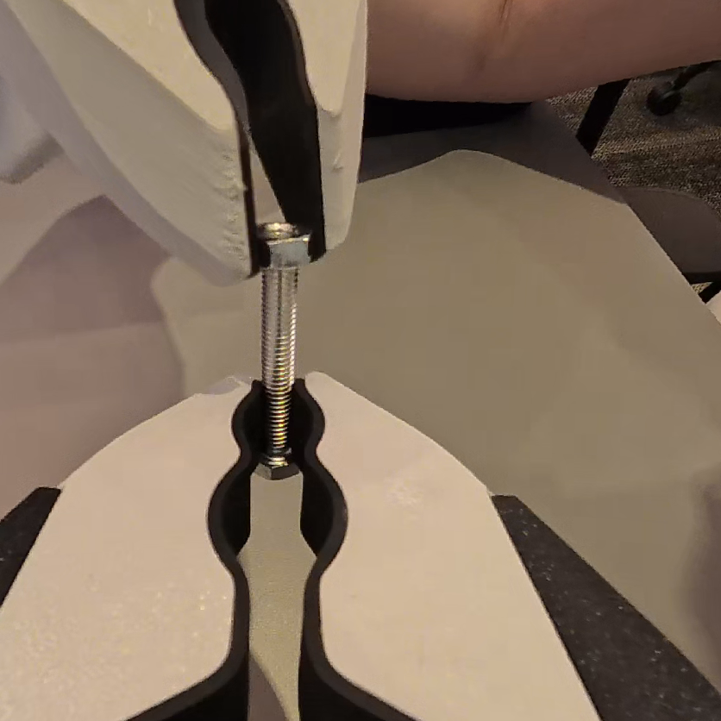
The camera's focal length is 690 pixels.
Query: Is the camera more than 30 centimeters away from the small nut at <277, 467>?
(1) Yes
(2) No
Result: 2
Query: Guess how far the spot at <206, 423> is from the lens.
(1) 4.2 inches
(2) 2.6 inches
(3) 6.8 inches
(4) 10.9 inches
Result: 1
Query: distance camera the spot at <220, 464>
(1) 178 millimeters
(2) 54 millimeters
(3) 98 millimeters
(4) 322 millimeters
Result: 3
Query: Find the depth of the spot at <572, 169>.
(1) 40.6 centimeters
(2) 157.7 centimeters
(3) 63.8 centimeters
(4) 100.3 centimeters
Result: 1
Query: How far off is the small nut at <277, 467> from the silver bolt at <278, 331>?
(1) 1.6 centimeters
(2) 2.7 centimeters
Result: 2
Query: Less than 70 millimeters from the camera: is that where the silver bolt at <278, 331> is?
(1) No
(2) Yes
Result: 1
